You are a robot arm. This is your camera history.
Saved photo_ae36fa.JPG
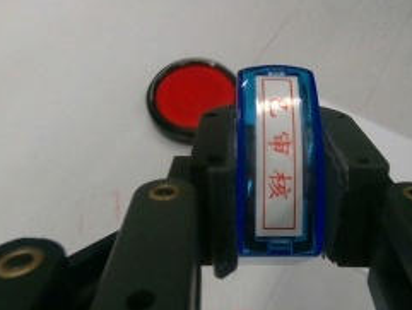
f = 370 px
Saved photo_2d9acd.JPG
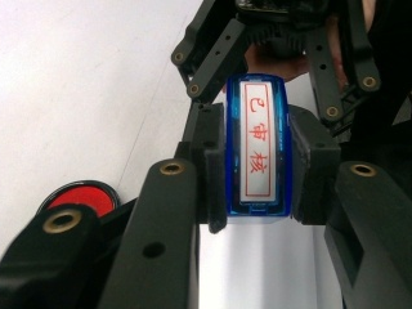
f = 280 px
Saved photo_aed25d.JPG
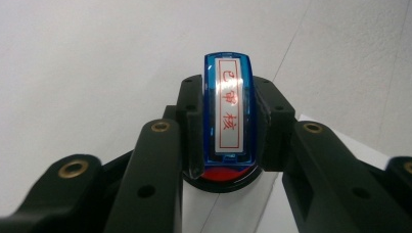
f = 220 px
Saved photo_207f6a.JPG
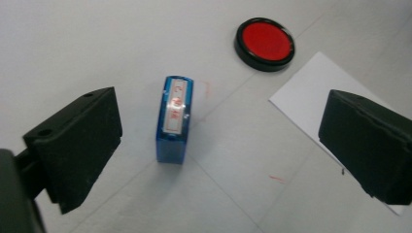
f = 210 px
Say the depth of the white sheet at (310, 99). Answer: around 0.221 meters
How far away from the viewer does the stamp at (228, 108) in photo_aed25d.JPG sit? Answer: around 0.099 meters
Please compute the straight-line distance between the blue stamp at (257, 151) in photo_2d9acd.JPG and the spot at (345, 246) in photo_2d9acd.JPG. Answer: around 0.046 meters
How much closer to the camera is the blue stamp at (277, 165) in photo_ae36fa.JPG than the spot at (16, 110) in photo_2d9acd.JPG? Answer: 0.230 meters
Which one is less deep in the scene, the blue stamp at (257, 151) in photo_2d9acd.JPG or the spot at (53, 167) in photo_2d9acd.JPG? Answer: the blue stamp at (257, 151) in photo_2d9acd.JPG
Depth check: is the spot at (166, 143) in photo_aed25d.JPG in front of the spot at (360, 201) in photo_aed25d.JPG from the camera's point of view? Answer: nope
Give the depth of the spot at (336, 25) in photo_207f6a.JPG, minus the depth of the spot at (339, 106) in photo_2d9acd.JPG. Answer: 0.156 meters
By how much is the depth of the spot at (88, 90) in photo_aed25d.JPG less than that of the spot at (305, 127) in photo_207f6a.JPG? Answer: 0.039 meters
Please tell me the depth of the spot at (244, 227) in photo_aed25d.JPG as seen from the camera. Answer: around 0.138 meters
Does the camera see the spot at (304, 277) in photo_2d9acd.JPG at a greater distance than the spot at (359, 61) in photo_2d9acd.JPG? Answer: yep
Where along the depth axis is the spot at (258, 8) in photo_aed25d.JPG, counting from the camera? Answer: around 0.210 meters
